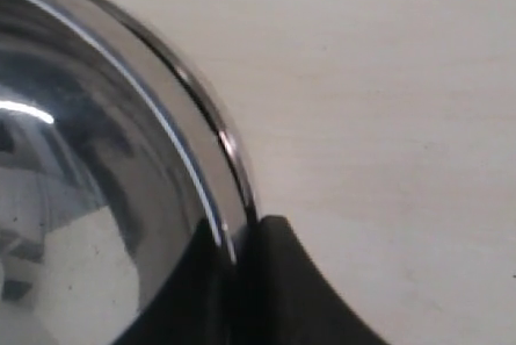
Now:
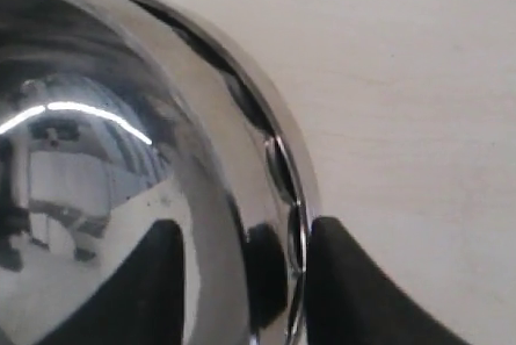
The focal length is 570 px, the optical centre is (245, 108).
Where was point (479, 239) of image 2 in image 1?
[417, 245]
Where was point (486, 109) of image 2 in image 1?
[424, 107]
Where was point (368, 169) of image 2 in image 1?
[301, 171]
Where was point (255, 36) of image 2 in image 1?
[180, 28]
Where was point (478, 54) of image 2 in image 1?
[415, 47]
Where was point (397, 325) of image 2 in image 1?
on the gripper
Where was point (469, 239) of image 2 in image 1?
[407, 245]
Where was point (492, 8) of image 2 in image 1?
out of view
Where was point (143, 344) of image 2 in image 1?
on the gripper
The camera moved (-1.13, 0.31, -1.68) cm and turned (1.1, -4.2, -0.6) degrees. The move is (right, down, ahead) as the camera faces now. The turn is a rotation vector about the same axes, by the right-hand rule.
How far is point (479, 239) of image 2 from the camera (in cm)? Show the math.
Same point in image 1: (417, 245)
Lens distortion: small
Corrected for the turn = (417, 245) rotated by (-1.1, 4.2, 0.6) degrees = (463, 262)
Shift in y = 262 - 239 = 23 px
Pixels from centre = 262 - 108 = 154 px
Depth = (focal length * move down - pixels from centre * move ahead) / shift = (570 * 0.31 - 154 * (-1.68)) / 23 = (176.7 - (-258.72)) / 23 = 435.42 / 23 = 18.9 cm
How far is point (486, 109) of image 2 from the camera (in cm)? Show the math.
Same point in image 1: (424, 107)
Lens distortion: small
Corrected for the turn = (424, 107) rotated by (-1.1, 4.2, 0.6) degrees = (471, 120)
Shift in x = 471 - 486 = -15 px
Pixels from centre = 471 - 245 = 226 px
Depth = (focal length * move right - pixels from centre * move ahead) / shift = (570 * (-1.13) - 226 * (-1.68)) / (-15) = (-644.1 - (-379.68)) / (-15) = -264.42 / (-15) = 17.6 cm
